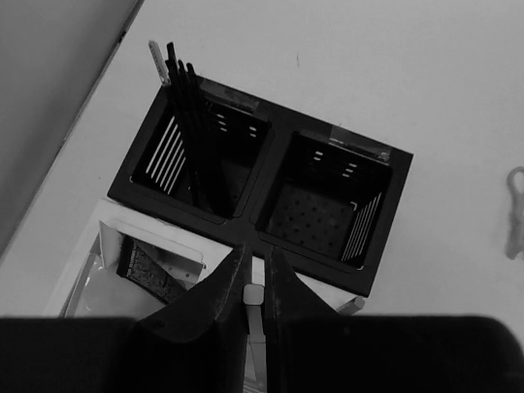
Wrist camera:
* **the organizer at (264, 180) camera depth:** 26 cm
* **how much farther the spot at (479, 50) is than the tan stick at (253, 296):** 32 cm
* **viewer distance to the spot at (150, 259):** 26 cm
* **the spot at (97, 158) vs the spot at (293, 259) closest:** The spot at (293, 259)
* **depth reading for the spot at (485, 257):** 37 cm
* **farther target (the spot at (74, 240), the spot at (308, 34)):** The spot at (308, 34)
